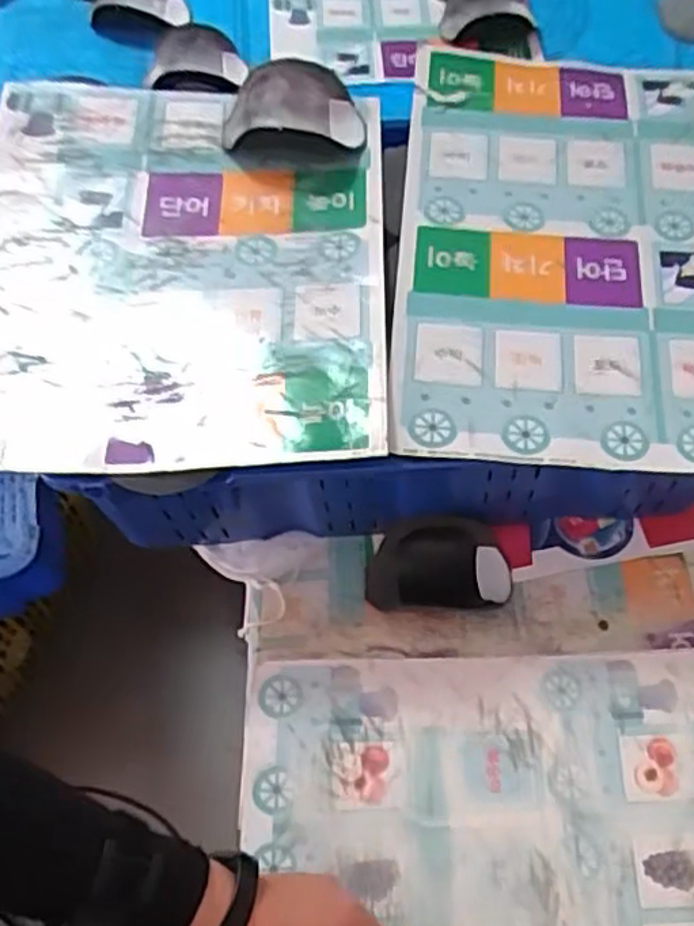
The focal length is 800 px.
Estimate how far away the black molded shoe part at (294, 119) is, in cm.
80.0
